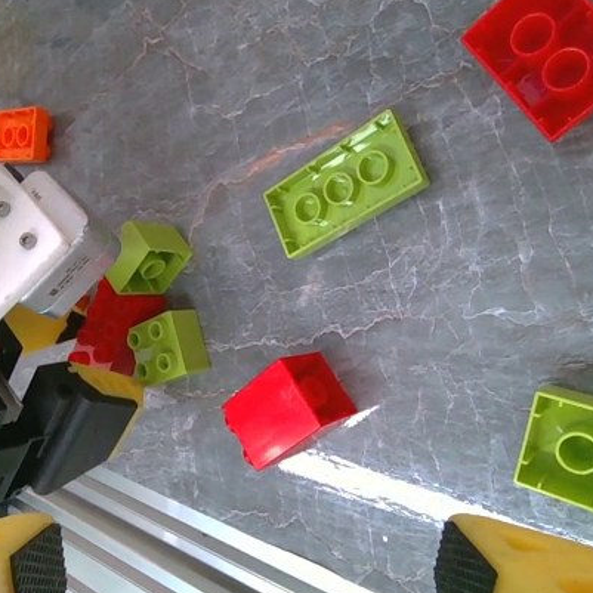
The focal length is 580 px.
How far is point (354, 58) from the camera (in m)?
0.238
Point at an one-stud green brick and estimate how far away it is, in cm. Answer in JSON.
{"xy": [586, 450], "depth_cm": 17.8}
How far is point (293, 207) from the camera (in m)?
0.243
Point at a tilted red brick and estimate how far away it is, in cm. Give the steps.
Pixel: (286, 405)
Opposite edges: (238, 440), (336, 374)
Apparent size = √((336 - 238)² + (440 - 374)²) = 118 px
True size ≈ 5.0 cm
Depth = focal length · true size / apparent size = 580 · 5.0 / 118 = 24.6 cm
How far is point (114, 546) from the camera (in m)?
0.340
